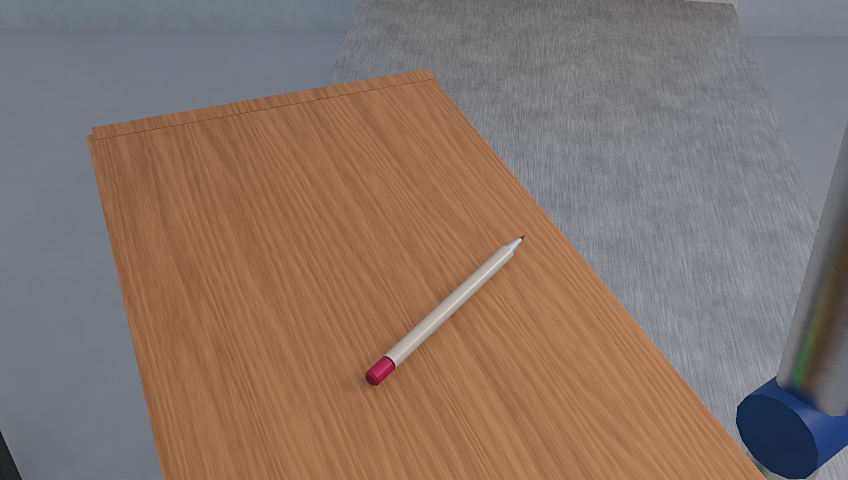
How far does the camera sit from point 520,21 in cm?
187.7

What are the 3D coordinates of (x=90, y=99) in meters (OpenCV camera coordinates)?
(-1.199, -0.505, 3.138)

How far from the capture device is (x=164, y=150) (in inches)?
18.60

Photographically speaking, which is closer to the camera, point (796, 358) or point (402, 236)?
point (402, 236)

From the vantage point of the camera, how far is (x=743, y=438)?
0.861m

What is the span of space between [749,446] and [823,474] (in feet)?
0.716

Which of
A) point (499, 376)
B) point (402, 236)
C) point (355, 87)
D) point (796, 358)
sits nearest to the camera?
point (499, 376)

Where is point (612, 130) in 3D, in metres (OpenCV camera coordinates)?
(0.336, -0.195, 1.558)

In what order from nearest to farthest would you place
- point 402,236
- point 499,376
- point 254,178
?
point 499,376 < point 402,236 < point 254,178

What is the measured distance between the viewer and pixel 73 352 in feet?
7.264

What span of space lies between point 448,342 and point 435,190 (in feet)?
0.353

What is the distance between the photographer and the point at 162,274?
0.397 m

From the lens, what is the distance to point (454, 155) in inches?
18.83

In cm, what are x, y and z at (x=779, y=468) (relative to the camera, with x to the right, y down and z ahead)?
(34.0, 21.9, 83.5)

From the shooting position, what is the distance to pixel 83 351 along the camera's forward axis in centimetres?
221.8

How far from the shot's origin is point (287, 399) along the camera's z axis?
0.345m

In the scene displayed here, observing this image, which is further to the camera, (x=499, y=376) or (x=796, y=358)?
(x=796, y=358)

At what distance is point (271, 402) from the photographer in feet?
1.126

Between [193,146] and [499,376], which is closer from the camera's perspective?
[499,376]

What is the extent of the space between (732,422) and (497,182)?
73.5cm

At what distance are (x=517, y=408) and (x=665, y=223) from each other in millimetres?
1072

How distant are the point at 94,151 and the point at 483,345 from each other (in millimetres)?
244

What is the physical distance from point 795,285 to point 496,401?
104.2 cm
